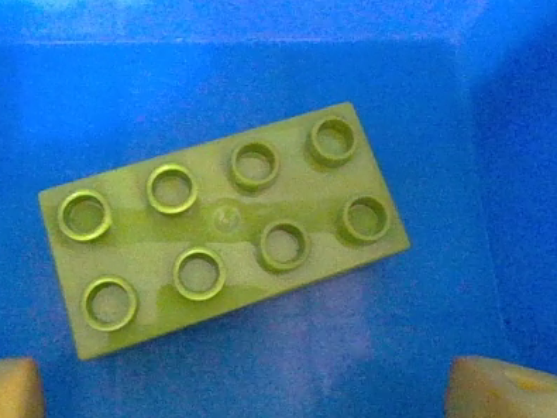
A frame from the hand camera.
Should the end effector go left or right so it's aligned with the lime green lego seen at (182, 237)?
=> left
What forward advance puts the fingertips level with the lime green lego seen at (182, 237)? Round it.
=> 2 cm
